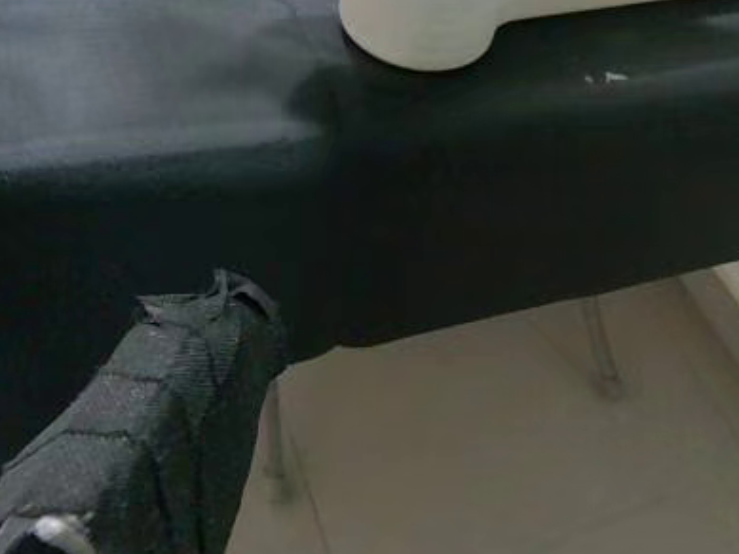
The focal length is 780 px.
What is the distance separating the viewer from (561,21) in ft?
0.927

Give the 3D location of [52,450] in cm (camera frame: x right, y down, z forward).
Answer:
(-2.6, 1.5, 6.9)

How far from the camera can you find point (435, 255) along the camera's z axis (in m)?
0.281

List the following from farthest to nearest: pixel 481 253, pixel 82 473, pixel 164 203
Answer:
pixel 481 253
pixel 164 203
pixel 82 473

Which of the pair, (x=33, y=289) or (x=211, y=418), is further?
(x=33, y=289)

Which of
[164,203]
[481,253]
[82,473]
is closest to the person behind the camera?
[82,473]

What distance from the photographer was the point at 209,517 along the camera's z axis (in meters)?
0.082

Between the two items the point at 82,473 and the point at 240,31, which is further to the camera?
the point at 240,31

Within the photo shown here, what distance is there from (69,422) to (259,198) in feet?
0.543

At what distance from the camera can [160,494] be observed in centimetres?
7.2

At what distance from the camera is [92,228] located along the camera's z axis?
22.4 cm

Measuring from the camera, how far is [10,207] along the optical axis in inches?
8.27

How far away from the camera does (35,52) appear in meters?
0.228

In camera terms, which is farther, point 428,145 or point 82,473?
point 428,145

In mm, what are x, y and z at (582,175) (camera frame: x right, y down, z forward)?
(80, -38, 277)

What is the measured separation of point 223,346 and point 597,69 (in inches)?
8.96

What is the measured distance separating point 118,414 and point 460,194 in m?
0.202

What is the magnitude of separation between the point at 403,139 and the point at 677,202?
0.139 metres

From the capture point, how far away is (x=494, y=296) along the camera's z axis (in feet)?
1.032

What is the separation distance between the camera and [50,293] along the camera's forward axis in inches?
9.18

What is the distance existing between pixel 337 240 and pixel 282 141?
4.2cm

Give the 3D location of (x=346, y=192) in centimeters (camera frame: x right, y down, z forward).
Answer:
(-0.7, -2.7, 24.3)

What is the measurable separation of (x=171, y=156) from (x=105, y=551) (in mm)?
168
